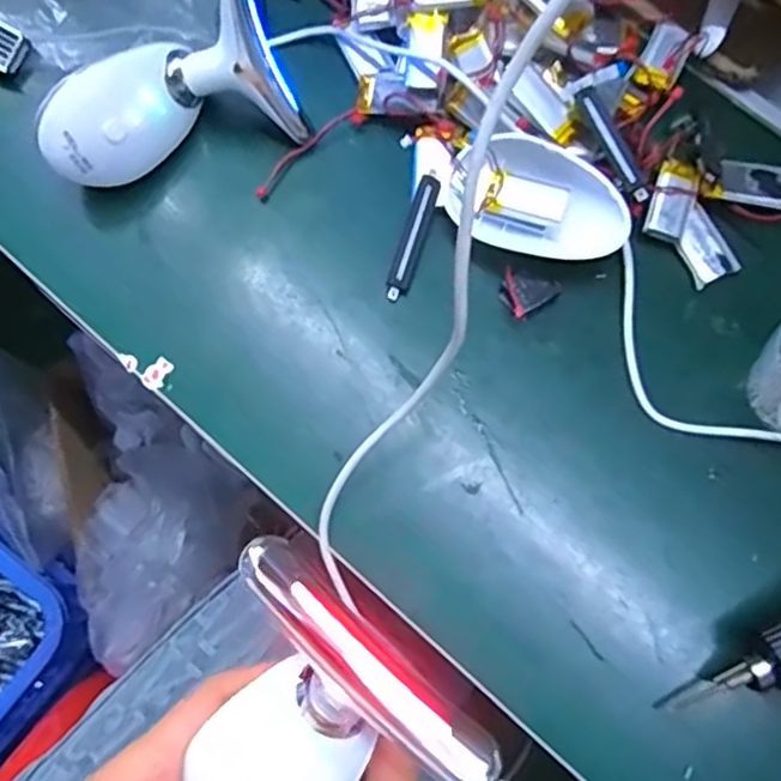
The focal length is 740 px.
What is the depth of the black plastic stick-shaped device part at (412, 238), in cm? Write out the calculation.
Opposite edges: (433, 175), (392, 302)
True span ≈ 6.3 cm
Span in pixels = sqrt((433 - 392)^2 + (302 - 175)^2) = 133 px
Distance from the camera = focal length * true span / span in pixels = 740 * 6.3 / 133 = 35.1 cm
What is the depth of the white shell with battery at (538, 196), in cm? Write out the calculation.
Opposite edges: (451, 176), (632, 228)
True span ≈ 8.7 cm
Span in pixels = sqrt((632 - 451)^2 + (228 - 176)^2) = 188 px
Distance from the camera = focal length * true span / span in pixels = 740 * 8.7 / 188 = 34.2 cm
